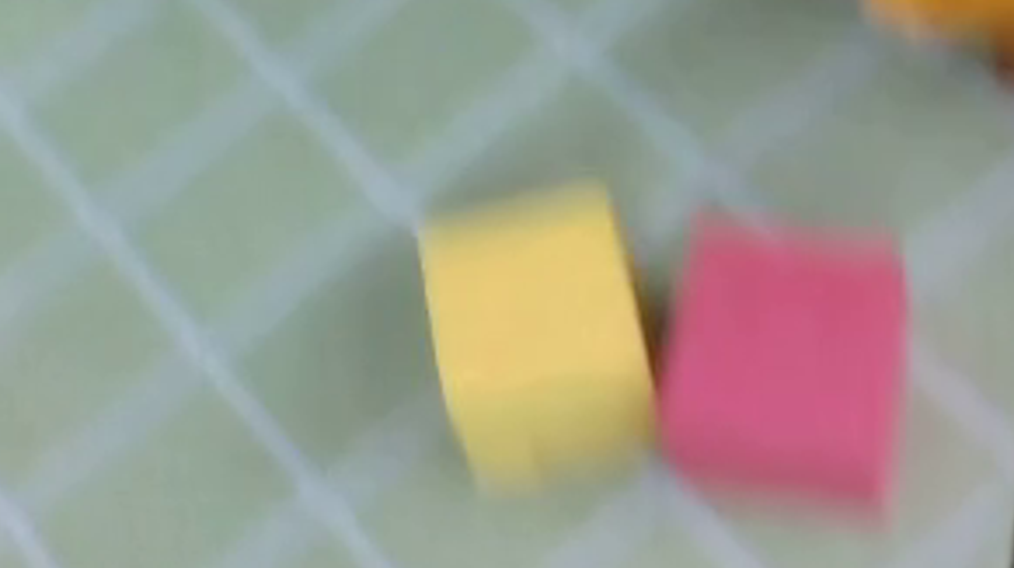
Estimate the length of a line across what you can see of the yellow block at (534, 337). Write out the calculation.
True span ≈ 3.6 cm
Endpoints: (433, 360), (637, 315)
Span in the image = √((637 - 433)² + (360 - 315)²) = 209 px
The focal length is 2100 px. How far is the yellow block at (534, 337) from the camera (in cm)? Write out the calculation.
Depth = focal length × true span / span in the image = 2100 × 3.6 / 209 = 36.2 cm
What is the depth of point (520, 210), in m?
0.41
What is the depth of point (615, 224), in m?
0.37
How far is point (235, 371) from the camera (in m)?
0.41
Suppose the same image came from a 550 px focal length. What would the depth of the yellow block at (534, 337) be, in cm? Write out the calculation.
Depth = focal length × true span / span in the image = 550 × 3.6 / 209 = 9.5 cm
